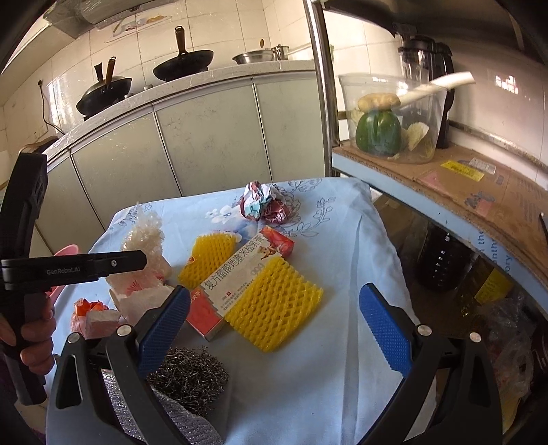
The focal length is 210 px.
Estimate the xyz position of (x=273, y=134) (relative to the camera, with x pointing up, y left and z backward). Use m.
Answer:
(0.391, 0.006, -0.837)

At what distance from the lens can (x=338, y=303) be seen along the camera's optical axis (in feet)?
0.582

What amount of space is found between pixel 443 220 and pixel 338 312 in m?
0.217

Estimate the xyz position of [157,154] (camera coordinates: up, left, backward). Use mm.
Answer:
(271, 443, -676)

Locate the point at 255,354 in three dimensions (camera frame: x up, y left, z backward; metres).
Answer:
(-0.106, 0.016, -0.151)

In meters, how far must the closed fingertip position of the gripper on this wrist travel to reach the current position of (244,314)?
0.054

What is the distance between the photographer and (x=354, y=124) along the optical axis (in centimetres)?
36.5

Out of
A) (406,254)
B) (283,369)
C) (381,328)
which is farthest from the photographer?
(406,254)

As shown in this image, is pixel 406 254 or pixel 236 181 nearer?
pixel 406 254

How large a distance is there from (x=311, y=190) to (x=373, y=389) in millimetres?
285

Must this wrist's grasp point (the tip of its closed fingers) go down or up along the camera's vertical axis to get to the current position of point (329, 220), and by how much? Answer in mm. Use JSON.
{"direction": "up", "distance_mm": 44}

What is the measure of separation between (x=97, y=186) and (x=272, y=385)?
0.895 meters

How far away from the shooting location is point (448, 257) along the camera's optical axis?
1.401 ft

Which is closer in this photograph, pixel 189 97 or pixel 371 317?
pixel 371 317

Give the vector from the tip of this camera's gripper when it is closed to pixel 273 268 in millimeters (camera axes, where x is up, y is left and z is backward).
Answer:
(-2, 2, -63)

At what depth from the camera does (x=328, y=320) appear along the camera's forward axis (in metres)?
0.165

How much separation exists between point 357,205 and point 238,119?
26.07 inches

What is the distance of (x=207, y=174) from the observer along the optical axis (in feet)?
2.639

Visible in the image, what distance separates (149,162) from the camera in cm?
67.5

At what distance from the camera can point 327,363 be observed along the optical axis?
0.133 metres

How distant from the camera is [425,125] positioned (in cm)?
26.8

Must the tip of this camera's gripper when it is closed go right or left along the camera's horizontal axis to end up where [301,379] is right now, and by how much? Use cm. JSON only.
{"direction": "right", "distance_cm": 1.9}

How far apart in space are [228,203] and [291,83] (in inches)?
27.82

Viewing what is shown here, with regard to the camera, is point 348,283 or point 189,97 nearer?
point 348,283

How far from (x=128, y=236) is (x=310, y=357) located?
0.214 m

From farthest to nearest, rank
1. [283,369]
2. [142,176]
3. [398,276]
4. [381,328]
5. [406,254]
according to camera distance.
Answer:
[142,176] > [406,254] > [398,276] > [283,369] > [381,328]

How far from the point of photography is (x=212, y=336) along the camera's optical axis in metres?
0.166
